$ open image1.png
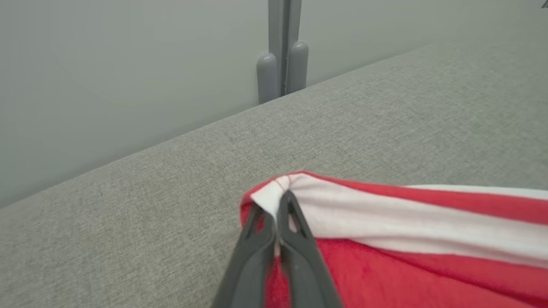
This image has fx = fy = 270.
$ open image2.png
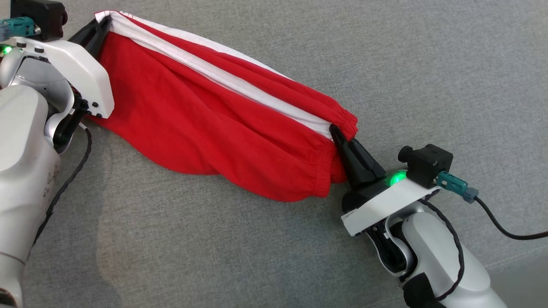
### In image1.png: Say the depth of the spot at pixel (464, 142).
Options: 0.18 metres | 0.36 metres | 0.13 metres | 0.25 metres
0.18 metres

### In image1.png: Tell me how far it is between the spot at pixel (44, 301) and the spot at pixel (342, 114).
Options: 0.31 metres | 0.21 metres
0.21 metres

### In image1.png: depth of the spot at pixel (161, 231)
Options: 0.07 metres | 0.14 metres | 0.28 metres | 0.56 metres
0.14 metres

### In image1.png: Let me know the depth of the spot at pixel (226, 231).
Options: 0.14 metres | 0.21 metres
0.14 metres

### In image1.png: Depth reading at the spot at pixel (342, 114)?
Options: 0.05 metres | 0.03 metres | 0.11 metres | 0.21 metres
0.21 metres

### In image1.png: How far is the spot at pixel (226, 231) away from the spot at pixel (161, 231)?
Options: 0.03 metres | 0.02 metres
0.03 metres

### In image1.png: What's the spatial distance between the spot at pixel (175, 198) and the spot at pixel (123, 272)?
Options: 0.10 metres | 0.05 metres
0.05 metres

